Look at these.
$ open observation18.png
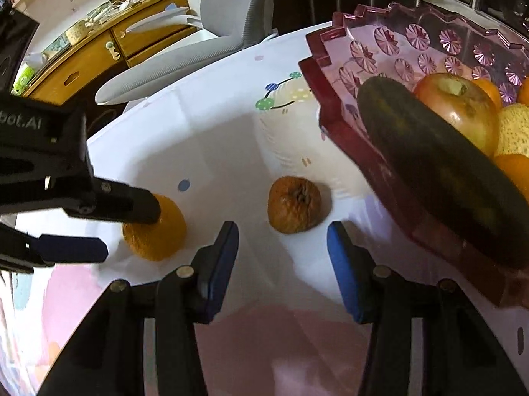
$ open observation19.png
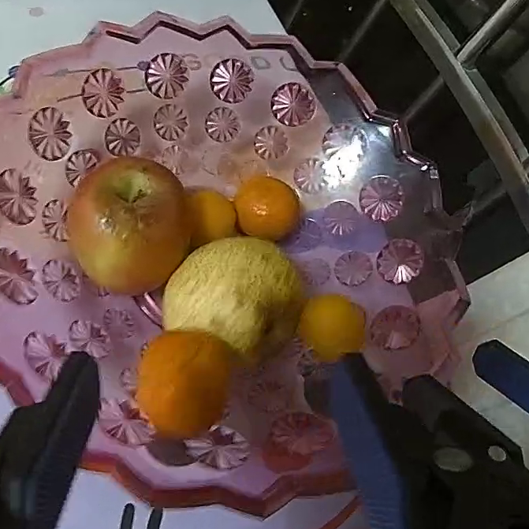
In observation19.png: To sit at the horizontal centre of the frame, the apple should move right.
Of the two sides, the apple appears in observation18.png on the right.
